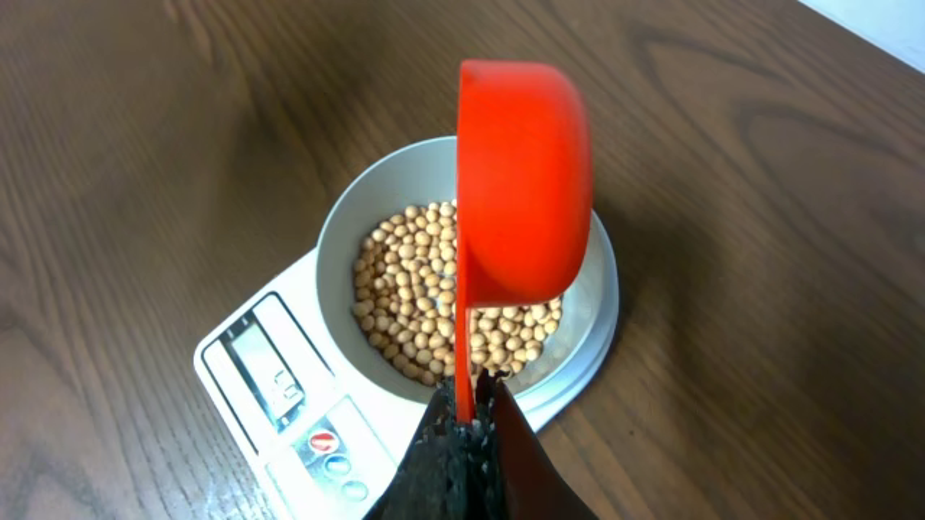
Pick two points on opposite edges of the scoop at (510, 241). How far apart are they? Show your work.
Real span ≈ 2.9 cm
Endpoints: (457, 241), (586, 242)
Span in pixels = √((586 - 457)² + (242 - 241)²) = 129 px
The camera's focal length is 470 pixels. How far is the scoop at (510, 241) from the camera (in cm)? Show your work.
Depth = focal length × real span / span in pixels = 470 × 2.9 / 129 = 10.6 cm
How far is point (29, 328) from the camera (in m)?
0.291
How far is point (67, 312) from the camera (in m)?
0.293
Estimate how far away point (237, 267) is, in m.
0.295
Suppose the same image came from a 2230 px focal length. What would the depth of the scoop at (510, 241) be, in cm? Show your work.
Depth = focal length × real span / span in pixels = 2230 × 2.9 / 129 = 50.1 cm
